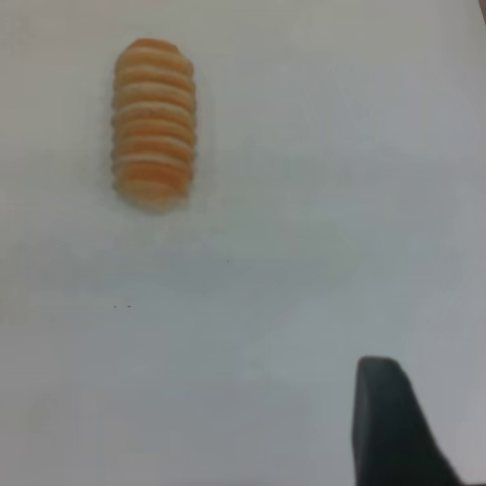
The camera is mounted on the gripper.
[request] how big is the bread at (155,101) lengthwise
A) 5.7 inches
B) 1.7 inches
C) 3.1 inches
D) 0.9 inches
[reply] A
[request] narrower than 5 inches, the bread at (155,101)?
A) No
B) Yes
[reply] B
